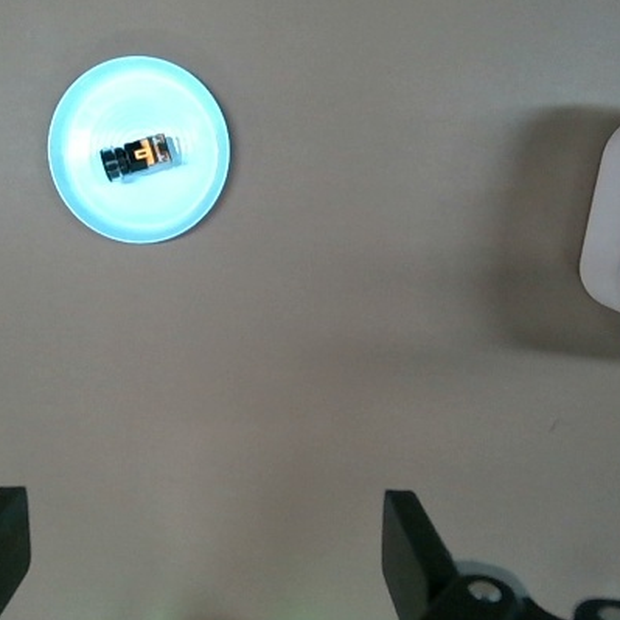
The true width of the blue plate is 184 mm.
